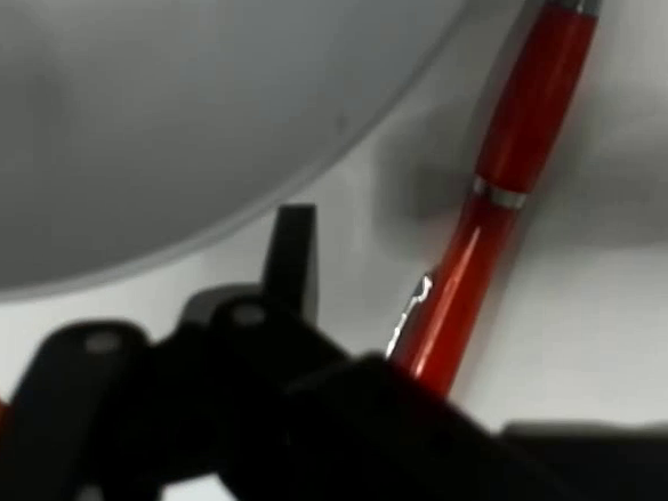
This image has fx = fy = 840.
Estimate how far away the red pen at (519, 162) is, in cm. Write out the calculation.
Actual size ≈ 1.3 cm
Opposite edges: (481, 147), (541, 172)
Size in the image = √((541 − 481)² + (172 − 147)²) = 65 px
Distance from the camera = focal length × actual size / size in the image = 840 × 1.3 / 65 = 16.8 cm
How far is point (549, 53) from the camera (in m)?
0.161
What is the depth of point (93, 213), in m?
0.123
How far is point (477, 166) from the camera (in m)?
0.175
